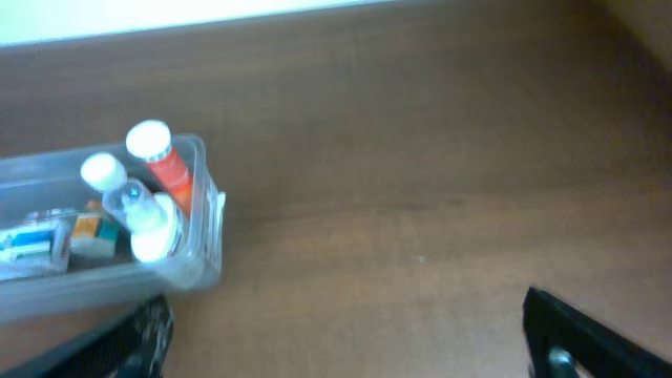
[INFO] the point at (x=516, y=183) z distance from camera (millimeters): 408
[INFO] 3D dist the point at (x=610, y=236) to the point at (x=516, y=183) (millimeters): 109
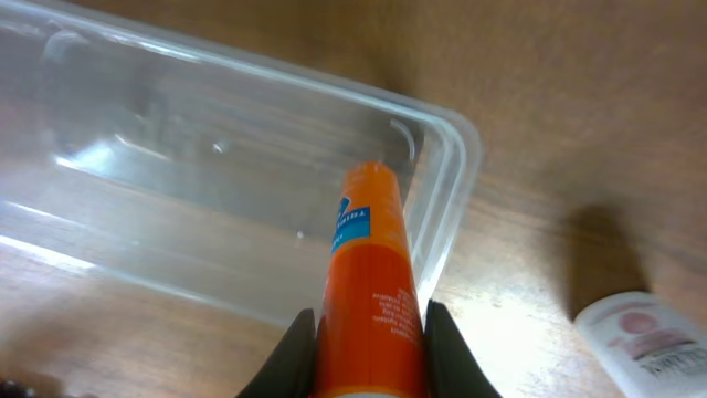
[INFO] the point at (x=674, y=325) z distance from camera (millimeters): 235
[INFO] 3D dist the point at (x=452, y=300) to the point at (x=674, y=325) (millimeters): 143
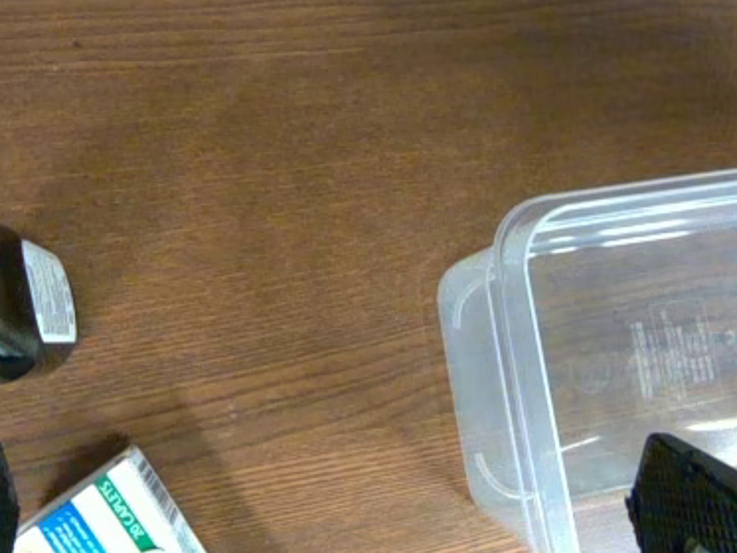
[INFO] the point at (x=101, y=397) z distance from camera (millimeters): 256
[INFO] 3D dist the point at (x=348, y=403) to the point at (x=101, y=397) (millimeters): 102
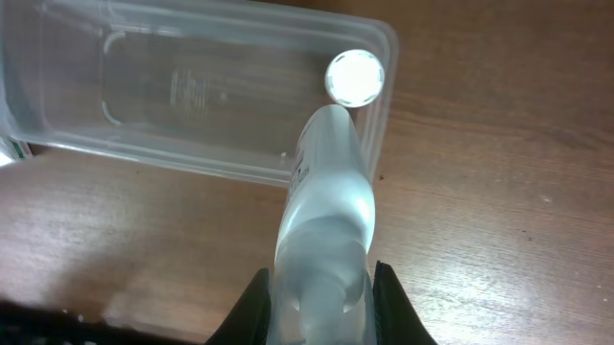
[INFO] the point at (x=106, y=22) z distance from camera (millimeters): 343
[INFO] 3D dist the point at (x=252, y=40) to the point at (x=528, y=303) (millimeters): 426
